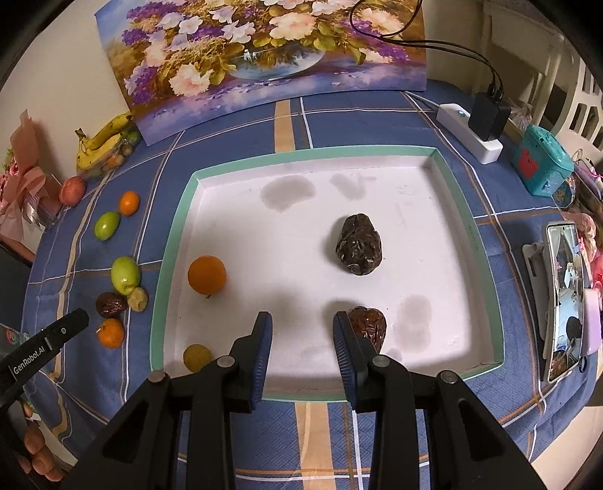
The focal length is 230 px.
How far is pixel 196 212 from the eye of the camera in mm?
252

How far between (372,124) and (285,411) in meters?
0.354

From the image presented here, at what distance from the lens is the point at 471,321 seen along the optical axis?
0.156m

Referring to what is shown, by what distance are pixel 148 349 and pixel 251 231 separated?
17.0 cm

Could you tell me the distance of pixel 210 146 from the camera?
0.311 meters

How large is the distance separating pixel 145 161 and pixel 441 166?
1.581 feet

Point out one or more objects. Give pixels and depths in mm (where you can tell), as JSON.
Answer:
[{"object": "small yellow fruit", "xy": [197, 357], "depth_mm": 163}, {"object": "teal box", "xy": [543, 162]}, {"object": "power strip", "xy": [469, 134], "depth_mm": 227}, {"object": "phone", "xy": [565, 294]}]

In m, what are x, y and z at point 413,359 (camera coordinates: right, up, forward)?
(0.090, -0.080, 0.155)

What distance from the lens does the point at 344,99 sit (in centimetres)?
32.2

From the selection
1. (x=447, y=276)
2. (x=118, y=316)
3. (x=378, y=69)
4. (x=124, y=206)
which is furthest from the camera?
(x=378, y=69)

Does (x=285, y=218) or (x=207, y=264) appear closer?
(x=207, y=264)

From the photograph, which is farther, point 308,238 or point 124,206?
point 124,206

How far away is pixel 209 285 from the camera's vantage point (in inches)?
7.31

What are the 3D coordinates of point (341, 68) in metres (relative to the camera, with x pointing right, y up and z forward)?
(0.072, 0.333, 0.297)

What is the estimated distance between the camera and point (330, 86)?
327mm

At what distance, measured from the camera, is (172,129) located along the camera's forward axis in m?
0.361

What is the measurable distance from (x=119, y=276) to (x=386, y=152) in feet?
1.079

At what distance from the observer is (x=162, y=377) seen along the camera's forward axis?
63mm
